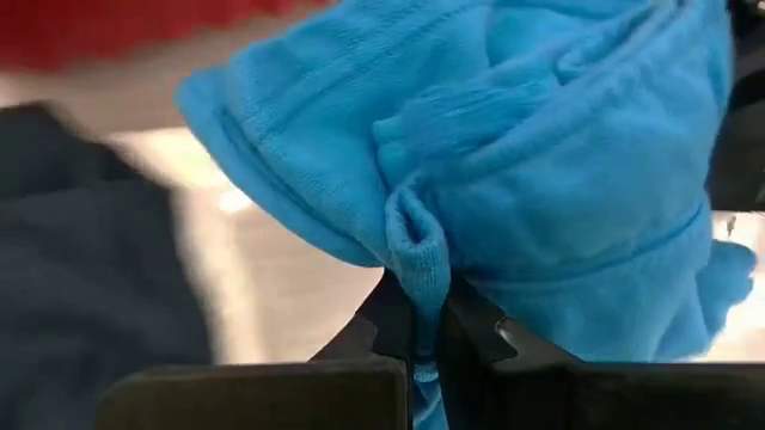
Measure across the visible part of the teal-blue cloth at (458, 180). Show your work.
Actual size ~ 12.2 cm
Edges: (232, 180), (704, 180)
Apparent size = 704 - 232 = 472 px
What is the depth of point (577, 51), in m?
0.097
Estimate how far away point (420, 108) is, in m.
0.094
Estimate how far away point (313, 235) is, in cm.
9.9
